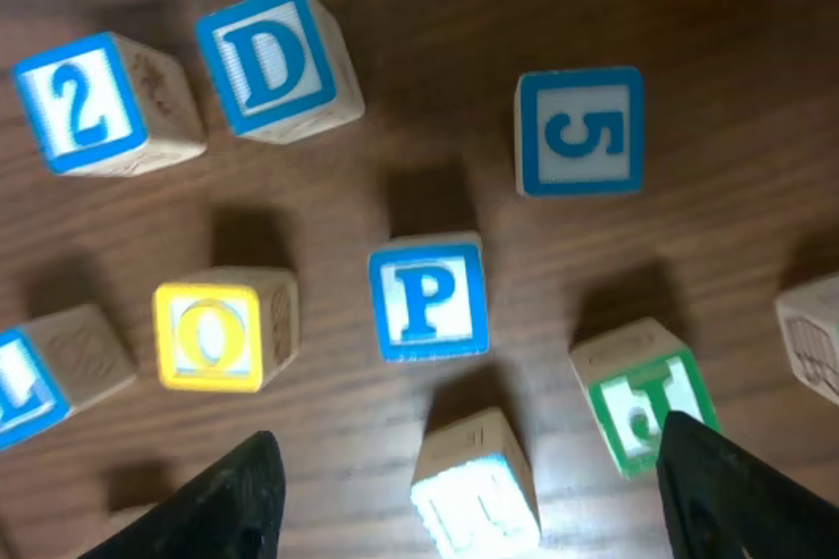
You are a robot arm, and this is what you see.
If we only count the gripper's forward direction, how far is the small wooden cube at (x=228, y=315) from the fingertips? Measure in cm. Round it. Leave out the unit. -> 5
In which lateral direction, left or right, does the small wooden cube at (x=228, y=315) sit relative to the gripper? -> left
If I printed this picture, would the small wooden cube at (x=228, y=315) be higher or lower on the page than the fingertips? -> higher
